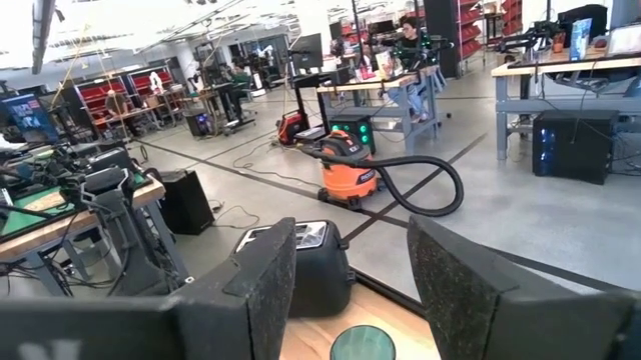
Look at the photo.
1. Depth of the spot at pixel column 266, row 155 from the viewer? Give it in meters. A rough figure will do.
approx. 5.3 m
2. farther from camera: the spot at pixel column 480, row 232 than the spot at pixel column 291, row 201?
no
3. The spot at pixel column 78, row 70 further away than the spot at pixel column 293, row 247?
yes
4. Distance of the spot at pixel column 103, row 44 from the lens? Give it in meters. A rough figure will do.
approx. 5.6 m
